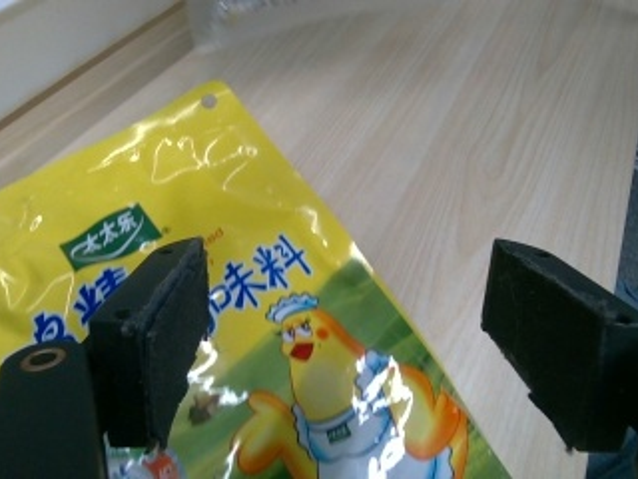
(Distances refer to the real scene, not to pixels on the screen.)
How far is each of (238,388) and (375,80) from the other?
187 mm

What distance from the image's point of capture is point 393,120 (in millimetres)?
234

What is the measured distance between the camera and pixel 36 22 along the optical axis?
0.572ft

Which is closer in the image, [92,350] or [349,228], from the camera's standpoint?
[92,350]

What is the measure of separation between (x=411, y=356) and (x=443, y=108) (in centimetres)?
15.2

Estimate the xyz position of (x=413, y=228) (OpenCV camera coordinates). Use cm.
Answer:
(4.4, -0.5, 20.1)

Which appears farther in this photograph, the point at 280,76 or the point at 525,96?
the point at 525,96

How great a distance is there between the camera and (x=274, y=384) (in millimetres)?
133

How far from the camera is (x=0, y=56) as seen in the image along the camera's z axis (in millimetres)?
169

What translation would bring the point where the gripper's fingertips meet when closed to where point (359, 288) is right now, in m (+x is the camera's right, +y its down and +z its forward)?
(0.008, 0.011, 0.049)

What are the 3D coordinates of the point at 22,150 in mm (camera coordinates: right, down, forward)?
(-132, -40, 189)

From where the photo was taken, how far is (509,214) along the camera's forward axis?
21.4 centimetres

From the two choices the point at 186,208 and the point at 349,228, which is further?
the point at 349,228

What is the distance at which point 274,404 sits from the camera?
5.13 inches

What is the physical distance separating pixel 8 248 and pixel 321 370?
0.119 m

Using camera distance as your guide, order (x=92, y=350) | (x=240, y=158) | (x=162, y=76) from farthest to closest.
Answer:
(x=162, y=76)
(x=240, y=158)
(x=92, y=350)

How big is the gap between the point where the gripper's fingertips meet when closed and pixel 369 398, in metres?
0.050

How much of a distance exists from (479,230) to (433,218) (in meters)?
0.023

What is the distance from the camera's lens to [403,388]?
14.2cm

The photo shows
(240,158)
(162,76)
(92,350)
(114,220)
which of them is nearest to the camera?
(92,350)

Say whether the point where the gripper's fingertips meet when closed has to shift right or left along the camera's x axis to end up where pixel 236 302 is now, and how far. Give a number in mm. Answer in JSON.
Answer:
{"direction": "left", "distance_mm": 35}

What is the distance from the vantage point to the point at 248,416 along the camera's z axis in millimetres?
128

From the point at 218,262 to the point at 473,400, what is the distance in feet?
0.358

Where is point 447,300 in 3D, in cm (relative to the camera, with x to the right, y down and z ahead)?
(5.5, 2.6, 18.5)

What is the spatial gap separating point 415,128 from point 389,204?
0.179ft

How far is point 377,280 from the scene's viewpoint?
0.171 m

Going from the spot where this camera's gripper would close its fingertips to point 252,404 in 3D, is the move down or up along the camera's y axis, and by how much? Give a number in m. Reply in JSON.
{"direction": "down", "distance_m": 0.042}
